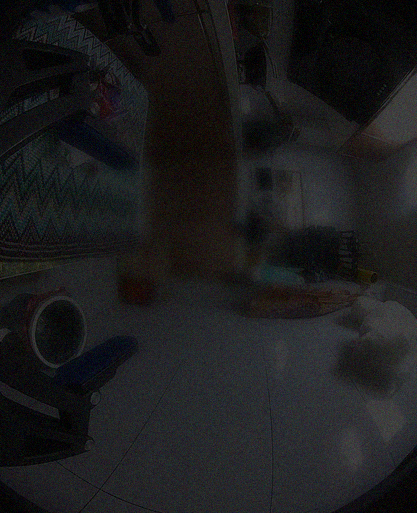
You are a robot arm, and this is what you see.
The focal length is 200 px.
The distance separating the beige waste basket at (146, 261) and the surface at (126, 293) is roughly 28.5 cm.
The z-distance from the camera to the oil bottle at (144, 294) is 122.4 cm.
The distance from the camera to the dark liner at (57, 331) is 59.2 cm.
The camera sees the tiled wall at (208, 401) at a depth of 43.3 cm.
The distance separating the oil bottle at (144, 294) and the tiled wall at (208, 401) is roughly 88.1 cm.
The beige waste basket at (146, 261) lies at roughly 117.3 cm from the camera.
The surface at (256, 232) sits 139.5 cm from the camera.
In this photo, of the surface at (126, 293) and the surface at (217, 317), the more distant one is the surface at (126, 293).
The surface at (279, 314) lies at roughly 100.1 cm from the camera.
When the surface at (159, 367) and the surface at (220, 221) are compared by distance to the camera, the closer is the surface at (159, 367).
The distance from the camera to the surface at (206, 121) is 86.1 cm.
